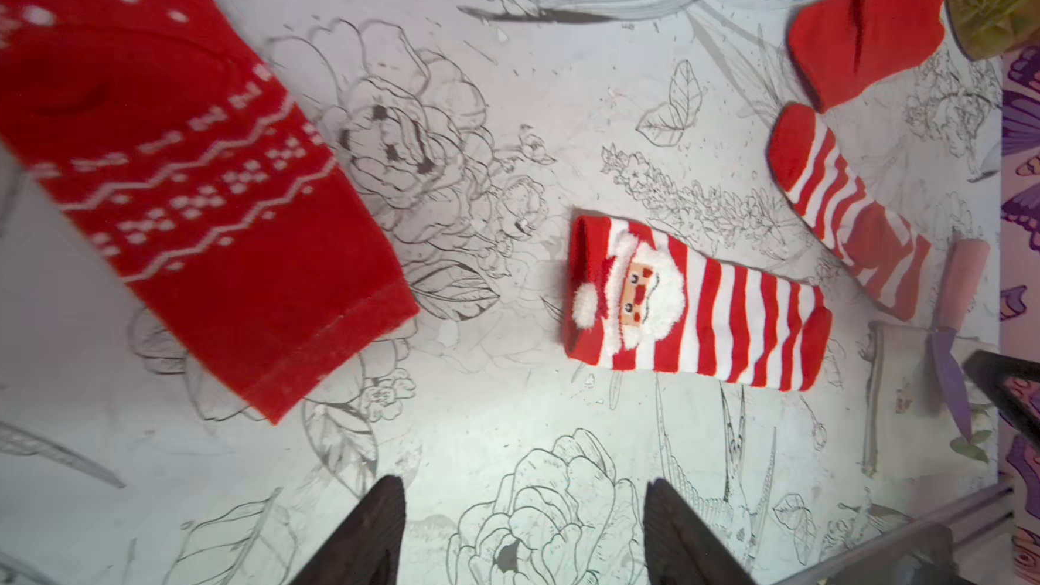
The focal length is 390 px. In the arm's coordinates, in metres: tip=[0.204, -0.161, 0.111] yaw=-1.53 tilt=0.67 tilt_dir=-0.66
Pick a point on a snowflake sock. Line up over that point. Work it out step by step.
Snowflake sock: at (164, 145)
Where the gripper would land: (427, 397)
Gap right in the image ≈ -0.095 m
Gap up in the image ≈ 0.097 m
Image right, in the arm's axes = (cos(yaw), sin(yaw)) = (cos(-1.53), sin(-1.53)) = (0.041, -0.999)
Image up, in the arm's axes = (-sin(yaw), cos(yaw)) = (0.999, 0.041)
Move = gap right × image right + gap up × image up = -0.095 × (0.041, -0.999) + 0.097 × (0.999, 0.041) = (0.093, 0.099) m
New position = tip + move = (0.204, -0.161) + (0.093, 0.099) = (0.297, -0.062) m
Distance to move = √(0.093² + 0.099²) = 0.136 m
Lined up before the move (within 0.02 m)? 0.136 ≥ 0.02, so no
